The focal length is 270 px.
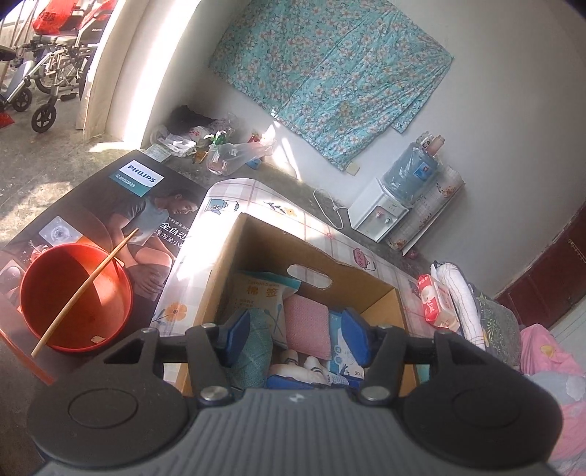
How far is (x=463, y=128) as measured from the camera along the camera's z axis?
5.250 ft

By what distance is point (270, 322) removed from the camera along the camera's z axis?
0.357m

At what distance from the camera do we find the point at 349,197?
207.8cm

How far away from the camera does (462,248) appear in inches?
88.22

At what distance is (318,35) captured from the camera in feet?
4.369

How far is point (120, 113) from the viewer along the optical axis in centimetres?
115.0

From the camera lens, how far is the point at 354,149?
1819 millimetres

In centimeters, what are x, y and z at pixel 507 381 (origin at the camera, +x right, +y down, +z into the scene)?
(5.8, 3.6, 5.2)

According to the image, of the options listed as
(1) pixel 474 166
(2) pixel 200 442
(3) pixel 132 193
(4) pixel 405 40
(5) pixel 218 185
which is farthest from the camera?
(1) pixel 474 166

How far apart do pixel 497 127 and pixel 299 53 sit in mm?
1573

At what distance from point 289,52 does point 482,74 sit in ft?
4.556

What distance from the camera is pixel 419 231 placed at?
6.584 ft

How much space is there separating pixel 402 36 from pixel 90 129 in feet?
6.458

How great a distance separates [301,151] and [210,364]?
194.5cm

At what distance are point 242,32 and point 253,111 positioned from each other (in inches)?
22.87

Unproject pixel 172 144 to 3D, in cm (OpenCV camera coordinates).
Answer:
(-72.0, -61.3, 139.5)

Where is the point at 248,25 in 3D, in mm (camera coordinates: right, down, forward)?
(-300, -1420, 1274)

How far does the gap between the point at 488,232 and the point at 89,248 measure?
9.076ft

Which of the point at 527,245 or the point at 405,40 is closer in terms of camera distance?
the point at 405,40

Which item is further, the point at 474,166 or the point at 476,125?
the point at 474,166

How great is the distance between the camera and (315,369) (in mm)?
343

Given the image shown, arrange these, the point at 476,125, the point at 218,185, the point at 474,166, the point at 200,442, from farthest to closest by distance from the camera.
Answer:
the point at 474,166, the point at 476,125, the point at 218,185, the point at 200,442

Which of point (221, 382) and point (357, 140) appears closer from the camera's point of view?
point (221, 382)
